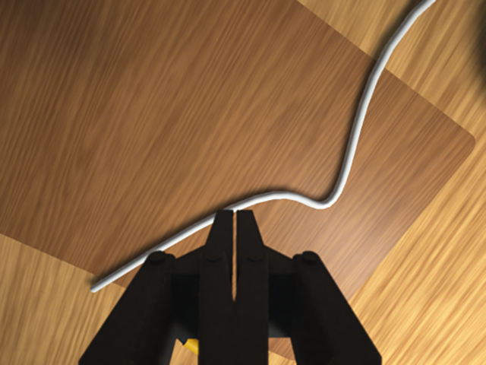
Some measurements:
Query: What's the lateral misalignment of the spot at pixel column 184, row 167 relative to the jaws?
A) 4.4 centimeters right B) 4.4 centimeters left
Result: B
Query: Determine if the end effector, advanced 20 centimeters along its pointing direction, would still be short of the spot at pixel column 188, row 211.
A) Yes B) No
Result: B
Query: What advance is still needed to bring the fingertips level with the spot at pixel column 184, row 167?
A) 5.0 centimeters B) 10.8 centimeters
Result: B
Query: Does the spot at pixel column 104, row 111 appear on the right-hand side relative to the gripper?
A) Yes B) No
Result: B
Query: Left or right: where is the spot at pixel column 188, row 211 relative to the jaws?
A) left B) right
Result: A
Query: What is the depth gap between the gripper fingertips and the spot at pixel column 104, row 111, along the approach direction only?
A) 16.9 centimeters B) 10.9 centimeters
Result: B
